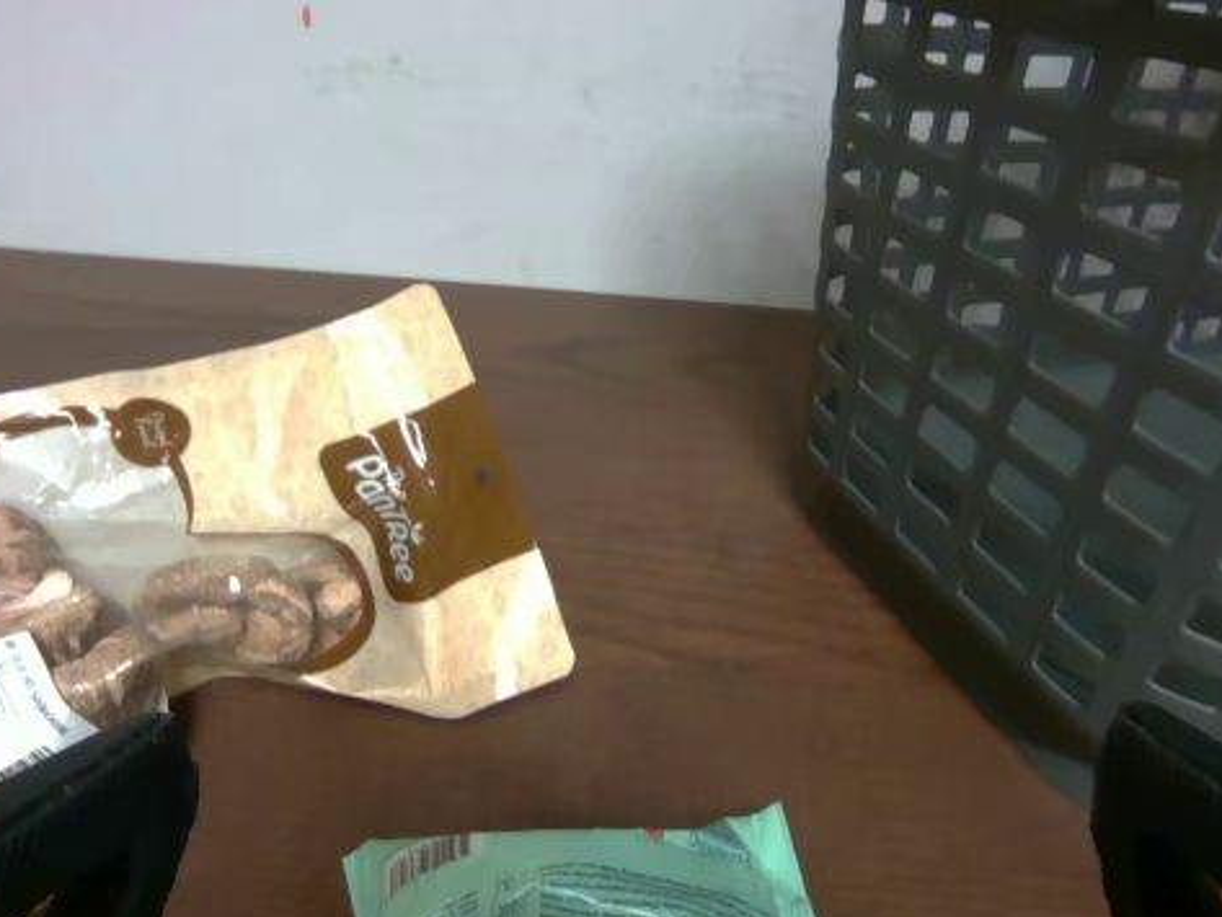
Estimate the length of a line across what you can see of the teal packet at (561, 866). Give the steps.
True size: about 12.4 cm
Edges: (344, 866), (797, 866)
Size in pixels = 797 - 344 = 453 px
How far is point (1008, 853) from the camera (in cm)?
25.9
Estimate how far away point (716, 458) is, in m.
0.432
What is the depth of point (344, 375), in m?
0.311
